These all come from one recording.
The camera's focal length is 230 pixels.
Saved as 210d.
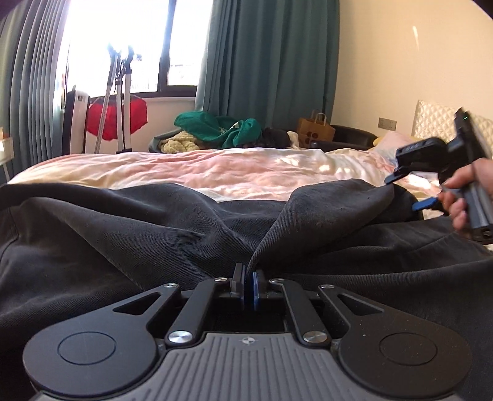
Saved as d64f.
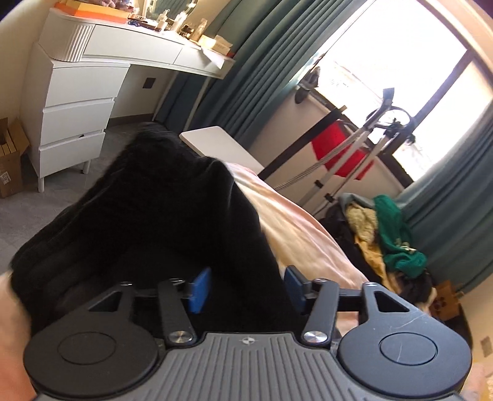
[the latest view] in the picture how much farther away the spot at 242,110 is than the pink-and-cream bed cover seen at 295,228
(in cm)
roughly 105 centimeters
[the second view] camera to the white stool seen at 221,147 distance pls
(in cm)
roughly 109 centimeters
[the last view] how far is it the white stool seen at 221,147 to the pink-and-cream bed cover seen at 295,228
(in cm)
roughly 77 centimeters
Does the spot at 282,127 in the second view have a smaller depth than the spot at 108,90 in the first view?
no
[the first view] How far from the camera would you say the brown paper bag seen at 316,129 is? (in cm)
roughly 164 centimeters
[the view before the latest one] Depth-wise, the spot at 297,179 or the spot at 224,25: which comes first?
the spot at 297,179
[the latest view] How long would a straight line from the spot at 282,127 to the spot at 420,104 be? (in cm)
roughly 110 centimeters
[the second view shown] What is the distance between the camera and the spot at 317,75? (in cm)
roughly 138 centimeters
